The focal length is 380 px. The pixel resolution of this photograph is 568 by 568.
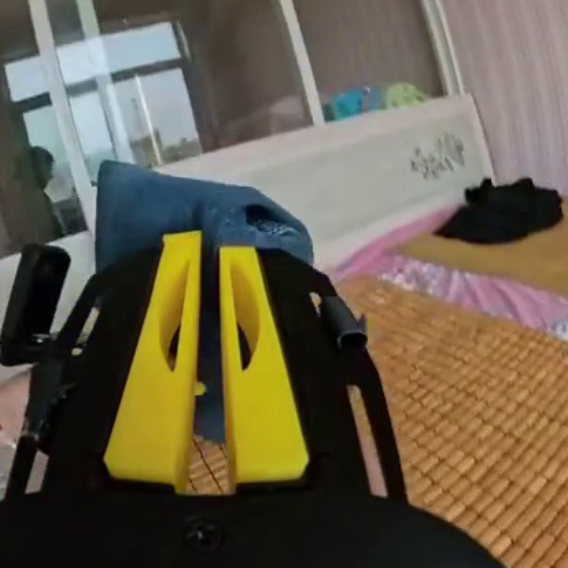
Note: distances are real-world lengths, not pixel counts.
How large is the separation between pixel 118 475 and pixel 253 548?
0.027 m

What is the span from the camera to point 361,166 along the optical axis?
1.624 meters

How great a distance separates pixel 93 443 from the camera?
0.198ft

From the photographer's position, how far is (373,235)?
5.519ft

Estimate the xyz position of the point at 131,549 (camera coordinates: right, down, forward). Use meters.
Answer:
(-0.019, 0.038, 0.044)

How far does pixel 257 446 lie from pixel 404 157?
1.845m

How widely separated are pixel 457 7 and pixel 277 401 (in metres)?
2.351

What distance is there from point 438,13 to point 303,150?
1226 millimetres

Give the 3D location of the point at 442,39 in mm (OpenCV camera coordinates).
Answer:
(935, -1286, 1784)

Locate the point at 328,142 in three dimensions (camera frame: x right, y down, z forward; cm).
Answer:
(19.9, -58.0, 153.7)

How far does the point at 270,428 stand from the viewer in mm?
69

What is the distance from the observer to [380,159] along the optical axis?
5.444ft

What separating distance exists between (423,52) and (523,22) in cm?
59.0

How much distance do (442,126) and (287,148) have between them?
89.0cm

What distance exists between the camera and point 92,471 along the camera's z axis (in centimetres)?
5.7

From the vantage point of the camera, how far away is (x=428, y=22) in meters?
1.766

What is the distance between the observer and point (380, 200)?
1.702 metres

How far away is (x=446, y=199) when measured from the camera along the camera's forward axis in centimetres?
188.2
